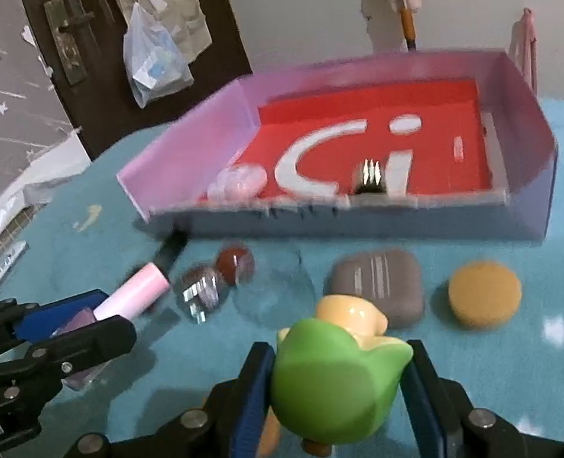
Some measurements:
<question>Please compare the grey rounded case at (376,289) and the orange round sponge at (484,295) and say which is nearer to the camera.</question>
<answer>It's the orange round sponge.</answer>
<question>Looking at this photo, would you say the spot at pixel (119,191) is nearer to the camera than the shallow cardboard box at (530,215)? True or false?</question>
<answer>false</answer>
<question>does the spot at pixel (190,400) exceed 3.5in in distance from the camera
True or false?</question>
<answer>true</answer>
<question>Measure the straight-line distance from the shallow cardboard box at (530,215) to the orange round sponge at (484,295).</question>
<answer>They're about 6cm apart.</answer>
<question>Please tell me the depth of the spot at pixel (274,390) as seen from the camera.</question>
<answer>About 10cm.</answer>
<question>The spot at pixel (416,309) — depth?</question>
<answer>It's roughly 16cm from the lens.</answer>
